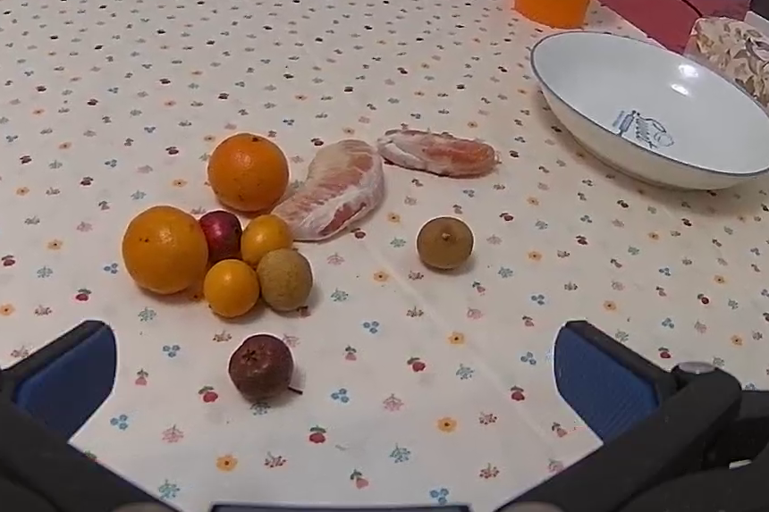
Is the dark red fruit at (260, 366) narrow enough to fit in the gripper, which opens to 1 centimeter?
Options: Yes | No
Answer:
No
Which way sideways should the dark red fruit at (260, 366) move so that it sits halfway across the photo horizontally?
Options: right | left
Answer:
right
In the image, does the dark red fruit at (260, 366) appear up or down from the small red fruit at (219, 233)?
Options: up | down
Answer:
down
Would the small red fruit at (219, 233) need to be nudged right or left to be horizontally centred in the image?
Options: left | right
Answer:
right
